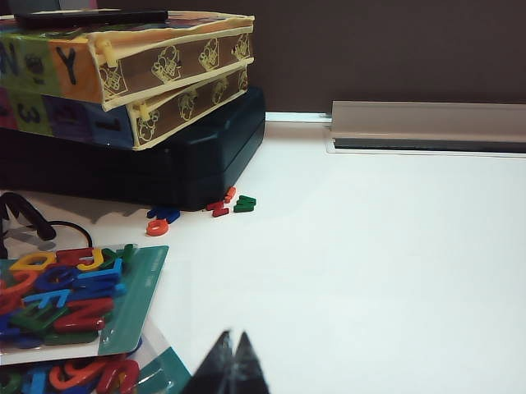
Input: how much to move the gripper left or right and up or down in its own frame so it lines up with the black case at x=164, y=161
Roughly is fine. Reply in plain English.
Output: You'd move 4 inches left and 3 inches down.
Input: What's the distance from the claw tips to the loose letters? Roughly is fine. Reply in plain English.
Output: It's 14 inches.
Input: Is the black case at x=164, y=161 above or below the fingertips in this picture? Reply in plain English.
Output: In the picture, the black case at x=164, y=161 is above the fingertips.
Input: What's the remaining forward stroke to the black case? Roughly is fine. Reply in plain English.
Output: Roughly 12 inches ahead of the tips.
